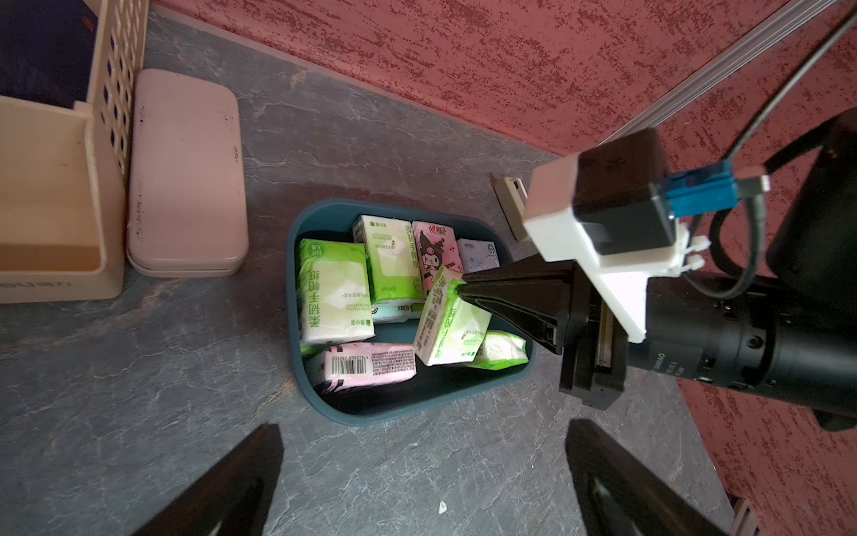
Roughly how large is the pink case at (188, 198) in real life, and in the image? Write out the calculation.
Physical size ≈ 16.3 cm
Edge pixels: (185, 277), (195, 78)
Size in the image = √((195 - 185)² + (277 - 78)²) = 199 px
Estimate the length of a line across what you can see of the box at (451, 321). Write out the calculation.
Physical size ≈ 5.4 cm
Edge pixels: (422, 311), (485, 334)
Size in the image = √((485 - 422)² + (334 - 311)²) = 67 px
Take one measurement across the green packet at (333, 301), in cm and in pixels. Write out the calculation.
Physical size ≈ 7.3 cm
Edge pixels: (328, 241), (338, 342)
Size in the image = √((338 - 328)² + (342 - 241)²) = 101 px
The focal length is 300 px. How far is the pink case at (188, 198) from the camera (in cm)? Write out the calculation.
Depth = focal length · physical size / size in the image = 300 · 16.3 / 199 = 24.6 cm
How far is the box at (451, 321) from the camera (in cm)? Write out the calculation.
Depth = focal length · physical size / size in the image = 300 · 5.4 / 67 = 24.2 cm
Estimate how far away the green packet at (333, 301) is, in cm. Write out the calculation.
Depth = focal length · physical size / size in the image = 300 · 7.3 / 101 = 21.7 cm
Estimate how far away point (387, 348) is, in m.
0.234
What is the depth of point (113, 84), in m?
0.193
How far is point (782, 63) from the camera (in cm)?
53.6
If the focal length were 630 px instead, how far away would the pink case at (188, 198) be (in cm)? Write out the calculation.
Depth = focal length · physical size / size in the image = 630 · 16.3 / 199 = 51.6 cm
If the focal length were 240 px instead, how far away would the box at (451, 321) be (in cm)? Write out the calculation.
Depth = focal length · physical size / size in the image = 240 · 5.4 / 67 = 19.3 cm
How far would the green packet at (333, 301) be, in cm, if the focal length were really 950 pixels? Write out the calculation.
Depth = focal length · physical size / size in the image = 950 · 7.3 / 101 = 68.7 cm
